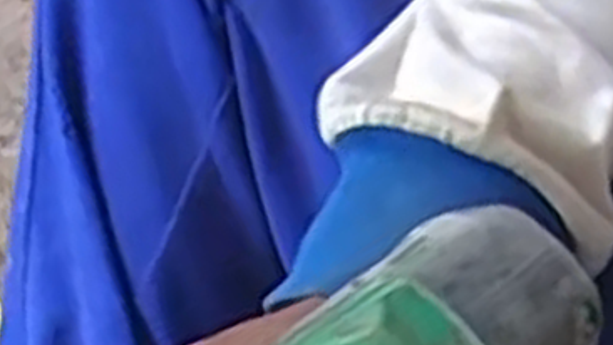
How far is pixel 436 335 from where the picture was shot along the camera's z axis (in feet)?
0.798

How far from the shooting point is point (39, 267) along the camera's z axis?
1.597 feet

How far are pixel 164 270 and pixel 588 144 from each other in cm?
16.7

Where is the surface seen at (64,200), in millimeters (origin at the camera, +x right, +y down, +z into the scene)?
(-89, 10, 477)

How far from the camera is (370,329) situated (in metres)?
0.237

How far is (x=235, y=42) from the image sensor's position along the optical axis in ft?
1.488

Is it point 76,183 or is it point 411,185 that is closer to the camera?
point 411,185

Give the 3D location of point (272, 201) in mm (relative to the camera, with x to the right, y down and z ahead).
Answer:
(-12, 10, 456)

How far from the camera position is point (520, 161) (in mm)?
351

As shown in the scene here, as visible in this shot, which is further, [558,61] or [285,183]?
[285,183]

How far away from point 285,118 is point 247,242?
0.150 feet

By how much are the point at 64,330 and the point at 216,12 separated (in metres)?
0.131

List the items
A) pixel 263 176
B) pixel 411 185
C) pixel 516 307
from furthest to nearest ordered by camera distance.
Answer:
pixel 263 176 → pixel 411 185 → pixel 516 307

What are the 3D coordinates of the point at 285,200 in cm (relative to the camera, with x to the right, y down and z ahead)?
(-0.7, 1.0, 45.6)

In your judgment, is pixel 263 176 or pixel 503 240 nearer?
pixel 503 240

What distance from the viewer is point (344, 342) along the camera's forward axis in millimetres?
236

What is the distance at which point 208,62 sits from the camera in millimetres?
455

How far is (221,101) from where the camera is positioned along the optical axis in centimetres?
45.6

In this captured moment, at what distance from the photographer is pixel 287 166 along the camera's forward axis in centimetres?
45.6

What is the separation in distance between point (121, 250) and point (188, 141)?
4.7 centimetres

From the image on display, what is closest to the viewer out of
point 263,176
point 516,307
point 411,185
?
point 516,307

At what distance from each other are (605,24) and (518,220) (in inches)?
5.43

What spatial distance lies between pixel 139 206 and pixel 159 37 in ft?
0.198
